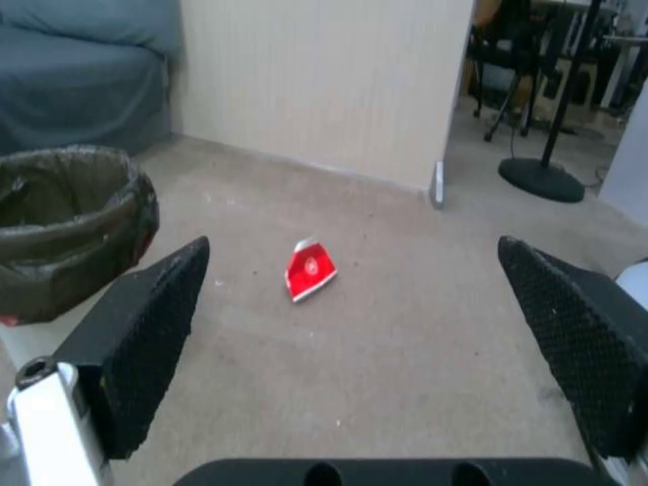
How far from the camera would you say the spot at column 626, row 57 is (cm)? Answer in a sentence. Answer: From the viewpoint of this photo, the spot at column 626, row 57 is 413.5 cm away.
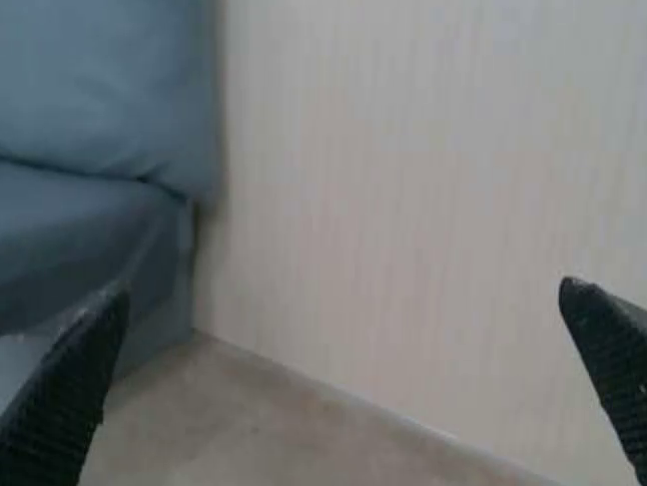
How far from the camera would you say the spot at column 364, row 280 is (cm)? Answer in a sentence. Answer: From the viewpoint of this photo, the spot at column 364, row 280 is 95.5 cm away.
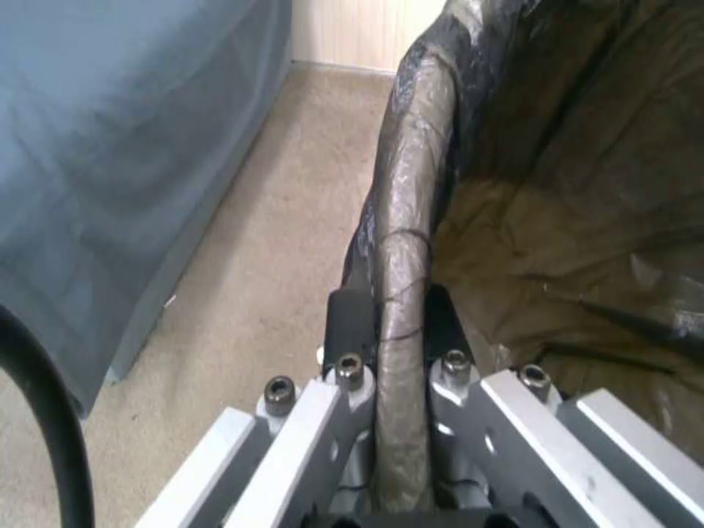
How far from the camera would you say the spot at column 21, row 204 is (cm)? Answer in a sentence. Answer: From the viewpoint of this photo, the spot at column 21, row 204 is 30.9 cm away.
